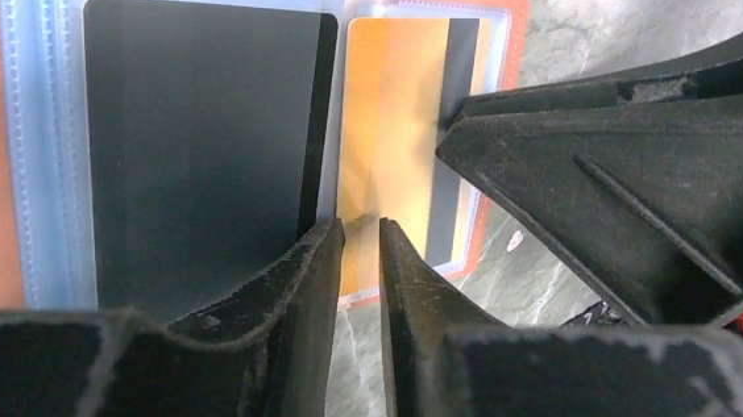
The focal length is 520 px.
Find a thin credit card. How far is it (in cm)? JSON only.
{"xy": [208, 96], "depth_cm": 11.9}
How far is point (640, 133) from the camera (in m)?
0.123
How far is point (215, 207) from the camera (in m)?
0.123
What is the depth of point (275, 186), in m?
0.135
